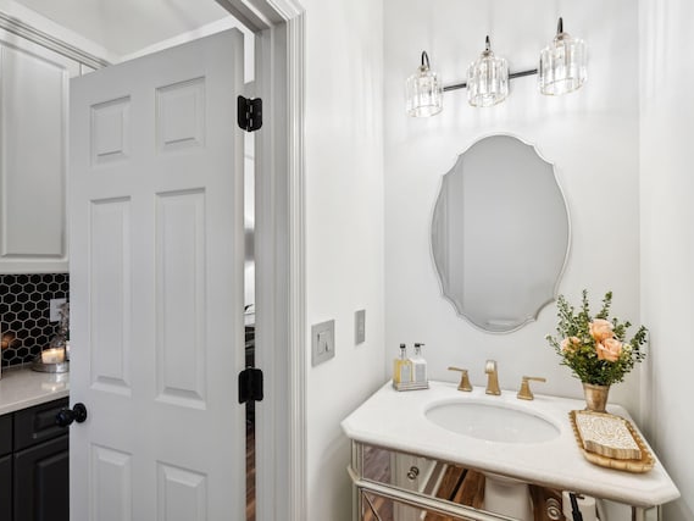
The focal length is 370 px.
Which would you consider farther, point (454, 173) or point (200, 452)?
point (454, 173)

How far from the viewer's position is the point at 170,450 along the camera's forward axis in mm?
1140

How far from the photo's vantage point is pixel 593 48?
4.39 feet

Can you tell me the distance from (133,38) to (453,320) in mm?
2242

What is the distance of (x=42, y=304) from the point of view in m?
2.13

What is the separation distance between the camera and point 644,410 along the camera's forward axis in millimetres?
1209

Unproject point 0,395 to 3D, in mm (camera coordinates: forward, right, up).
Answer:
(1584, -1423, -557)

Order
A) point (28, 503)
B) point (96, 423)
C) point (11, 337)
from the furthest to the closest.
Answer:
point (11, 337) → point (28, 503) → point (96, 423)

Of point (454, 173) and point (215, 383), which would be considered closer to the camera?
point (215, 383)

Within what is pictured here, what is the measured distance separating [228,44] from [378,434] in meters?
1.19

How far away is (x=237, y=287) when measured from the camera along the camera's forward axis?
1043 millimetres

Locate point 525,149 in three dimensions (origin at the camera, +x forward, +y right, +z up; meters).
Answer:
(1.44, 0.70, 0.44)

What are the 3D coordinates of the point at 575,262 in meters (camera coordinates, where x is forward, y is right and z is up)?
(1.37, 0.86, -0.01)

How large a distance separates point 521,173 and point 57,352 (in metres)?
2.37

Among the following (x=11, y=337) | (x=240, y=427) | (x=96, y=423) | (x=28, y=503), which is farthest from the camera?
(x=11, y=337)

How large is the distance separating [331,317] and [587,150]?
112 centimetres

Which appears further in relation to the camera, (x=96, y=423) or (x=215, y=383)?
(x=96, y=423)

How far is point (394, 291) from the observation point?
5.50ft

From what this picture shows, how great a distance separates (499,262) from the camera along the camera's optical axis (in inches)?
58.6

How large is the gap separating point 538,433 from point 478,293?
54 centimetres

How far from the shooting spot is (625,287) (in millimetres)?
1300

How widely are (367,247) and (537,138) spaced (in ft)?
2.58

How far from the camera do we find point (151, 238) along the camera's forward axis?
46.1 inches
